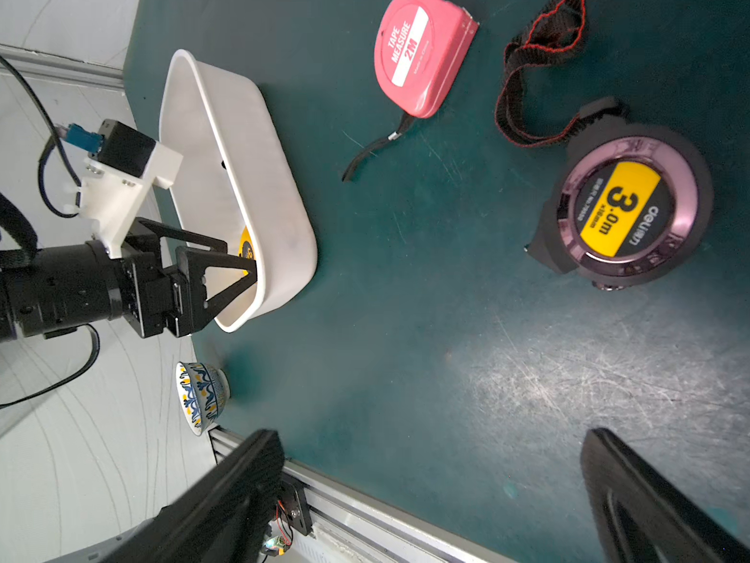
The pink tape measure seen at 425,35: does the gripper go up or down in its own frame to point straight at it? It's up in the gripper's frame.
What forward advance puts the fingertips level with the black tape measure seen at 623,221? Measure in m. Estimated 0.060 m.
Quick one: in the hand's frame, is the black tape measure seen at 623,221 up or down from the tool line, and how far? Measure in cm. Go 4.7 cm up.
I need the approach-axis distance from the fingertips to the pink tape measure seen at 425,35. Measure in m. 0.165 m.
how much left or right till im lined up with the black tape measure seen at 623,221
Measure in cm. Probably 7.5 cm to the right.
